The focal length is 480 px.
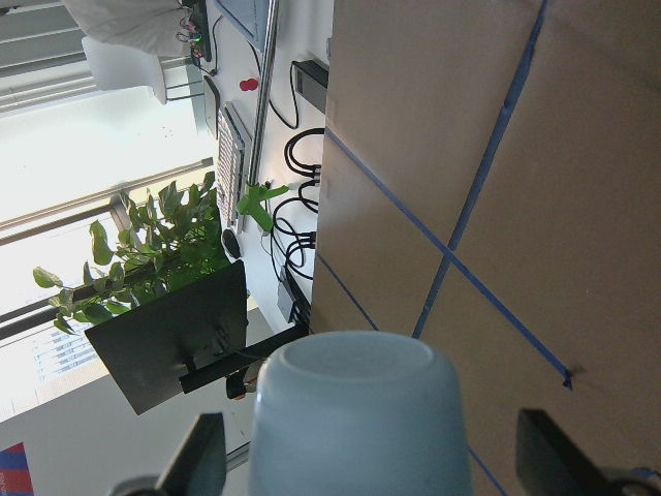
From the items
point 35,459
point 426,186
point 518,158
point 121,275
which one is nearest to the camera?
point 518,158

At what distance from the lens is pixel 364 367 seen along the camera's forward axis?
13.8 centimetres

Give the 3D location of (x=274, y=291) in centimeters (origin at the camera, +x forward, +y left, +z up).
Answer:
(135.0, 17.5, -13.2)

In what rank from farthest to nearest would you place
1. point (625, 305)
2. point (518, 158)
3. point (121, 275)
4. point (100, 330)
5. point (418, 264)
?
point (121, 275) → point (100, 330) → point (418, 264) → point (518, 158) → point (625, 305)

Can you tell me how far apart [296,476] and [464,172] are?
1.147 ft

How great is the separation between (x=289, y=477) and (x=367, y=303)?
579 millimetres

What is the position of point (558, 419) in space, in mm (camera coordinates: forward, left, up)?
(441, -206, -161)

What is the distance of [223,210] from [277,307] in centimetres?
32.5

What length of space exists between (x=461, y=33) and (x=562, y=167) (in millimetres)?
130

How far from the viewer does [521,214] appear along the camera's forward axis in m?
0.388

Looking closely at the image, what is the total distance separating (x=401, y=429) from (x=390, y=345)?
0.111ft

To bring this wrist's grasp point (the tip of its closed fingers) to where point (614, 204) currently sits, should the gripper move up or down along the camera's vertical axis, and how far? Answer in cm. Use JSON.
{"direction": "up", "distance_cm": 8.7}

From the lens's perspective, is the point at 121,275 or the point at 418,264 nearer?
the point at 418,264

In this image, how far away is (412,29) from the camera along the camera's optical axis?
412 millimetres

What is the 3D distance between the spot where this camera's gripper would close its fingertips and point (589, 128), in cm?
25.6

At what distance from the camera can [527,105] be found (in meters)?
0.344

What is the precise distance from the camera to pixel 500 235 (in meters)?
0.416

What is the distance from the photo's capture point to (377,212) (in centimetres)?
57.5

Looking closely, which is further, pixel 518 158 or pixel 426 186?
pixel 426 186

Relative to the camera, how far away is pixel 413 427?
125 mm

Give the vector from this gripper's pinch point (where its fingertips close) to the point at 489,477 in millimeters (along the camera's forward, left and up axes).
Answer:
(431, -178, -228)

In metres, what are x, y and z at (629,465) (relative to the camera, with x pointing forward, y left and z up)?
(0.389, -0.241, -0.181)

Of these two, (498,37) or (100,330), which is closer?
(498,37)

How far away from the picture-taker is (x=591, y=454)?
42.1 centimetres

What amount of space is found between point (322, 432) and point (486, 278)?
1.188 feet

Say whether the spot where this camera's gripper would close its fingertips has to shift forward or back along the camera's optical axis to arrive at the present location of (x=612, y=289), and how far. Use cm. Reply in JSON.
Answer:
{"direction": "forward", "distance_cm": 18.2}

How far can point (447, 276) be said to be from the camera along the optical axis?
19.83 inches
